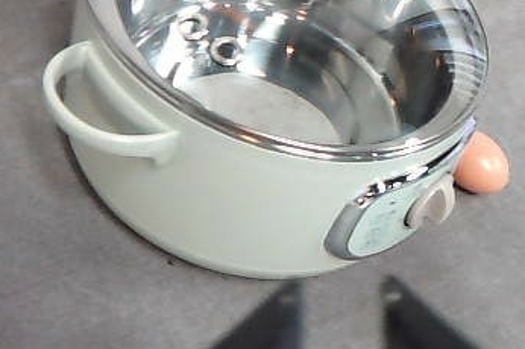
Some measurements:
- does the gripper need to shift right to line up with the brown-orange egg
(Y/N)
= Y
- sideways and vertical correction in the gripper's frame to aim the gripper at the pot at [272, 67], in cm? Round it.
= left 5, then down 5
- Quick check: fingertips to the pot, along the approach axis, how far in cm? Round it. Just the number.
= 40
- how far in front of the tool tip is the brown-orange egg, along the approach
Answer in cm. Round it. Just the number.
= 37
